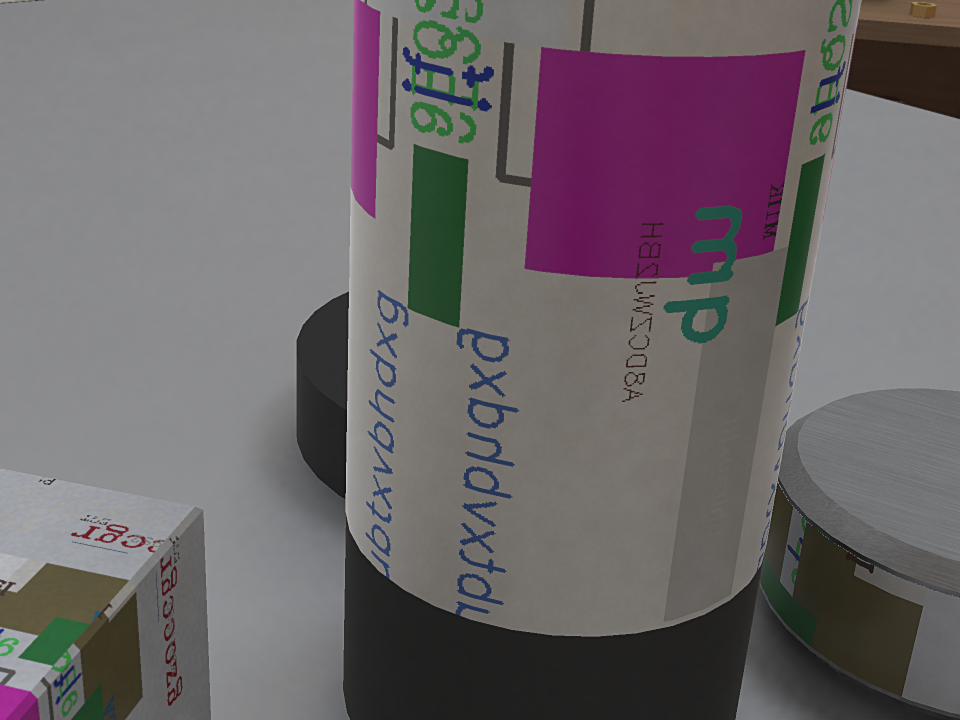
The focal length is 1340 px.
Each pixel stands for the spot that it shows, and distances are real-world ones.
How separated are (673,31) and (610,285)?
0.035m

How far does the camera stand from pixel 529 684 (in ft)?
0.704

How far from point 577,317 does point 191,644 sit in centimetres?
7.0

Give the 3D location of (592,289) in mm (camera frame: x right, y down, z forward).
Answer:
(16, -10, 185)

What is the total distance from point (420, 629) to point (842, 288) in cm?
28.8

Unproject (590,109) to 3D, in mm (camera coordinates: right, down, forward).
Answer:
(14, -33, 174)

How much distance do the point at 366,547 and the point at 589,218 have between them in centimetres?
7.6

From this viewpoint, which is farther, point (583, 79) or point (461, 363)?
point (461, 363)

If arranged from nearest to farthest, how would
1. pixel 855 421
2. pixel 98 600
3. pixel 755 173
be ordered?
pixel 98 600 → pixel 755 173 → pixel 855 421

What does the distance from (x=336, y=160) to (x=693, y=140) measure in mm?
402

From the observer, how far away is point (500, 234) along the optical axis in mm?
185

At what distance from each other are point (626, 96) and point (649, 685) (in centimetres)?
9.8

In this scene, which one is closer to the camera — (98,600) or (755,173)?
(98,600)

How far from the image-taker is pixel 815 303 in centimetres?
45.0

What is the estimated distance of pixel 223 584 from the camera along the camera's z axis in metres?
0.285

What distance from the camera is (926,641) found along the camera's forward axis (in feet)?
0.818

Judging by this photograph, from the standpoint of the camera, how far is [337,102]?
2.136 feet

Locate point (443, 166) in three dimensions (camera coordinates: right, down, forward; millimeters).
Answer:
(-5, -27, 186)

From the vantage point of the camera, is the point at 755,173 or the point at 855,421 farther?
the point at 855,421

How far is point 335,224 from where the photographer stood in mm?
493

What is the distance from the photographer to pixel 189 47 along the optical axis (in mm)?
740

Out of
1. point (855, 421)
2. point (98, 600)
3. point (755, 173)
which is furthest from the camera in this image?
point (855, 421)

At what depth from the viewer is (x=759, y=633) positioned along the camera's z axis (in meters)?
0.280
